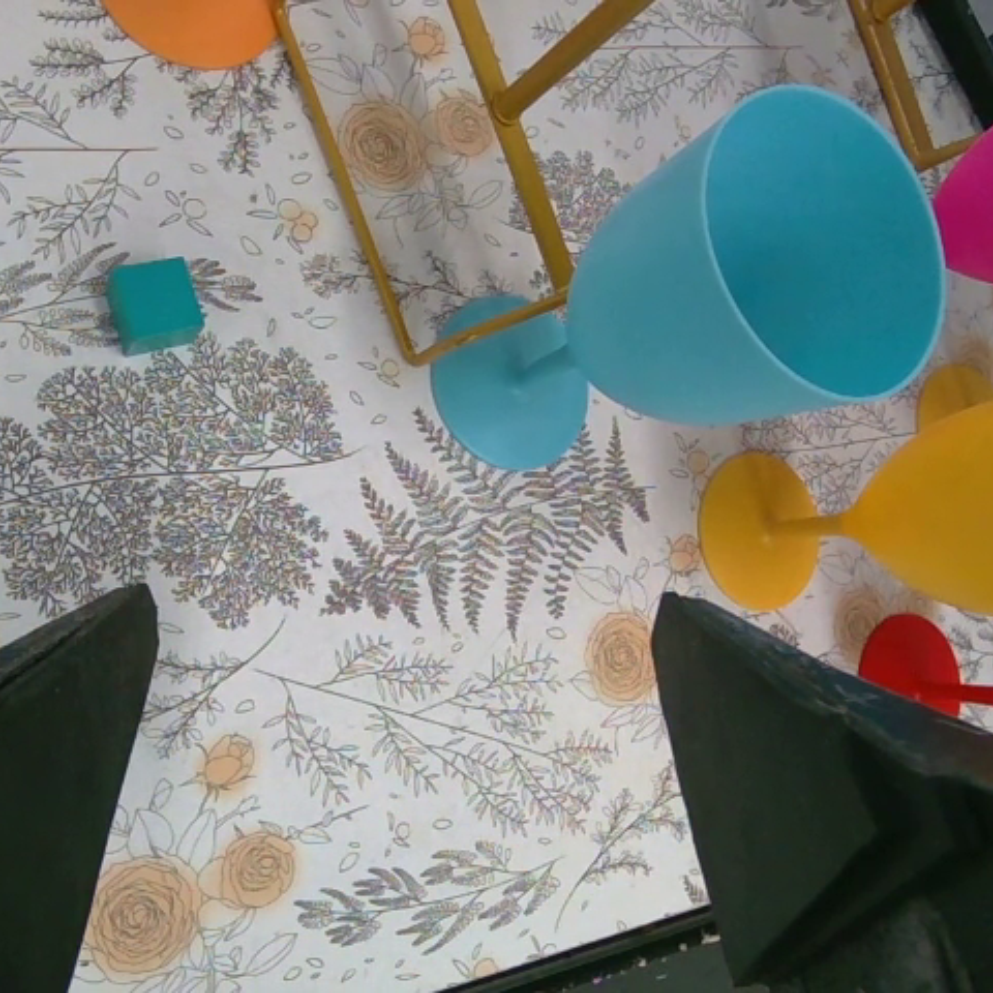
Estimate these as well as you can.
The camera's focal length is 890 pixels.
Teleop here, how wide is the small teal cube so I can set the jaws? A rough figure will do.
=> ~3 cm
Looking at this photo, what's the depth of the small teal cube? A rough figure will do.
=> ~30 cm
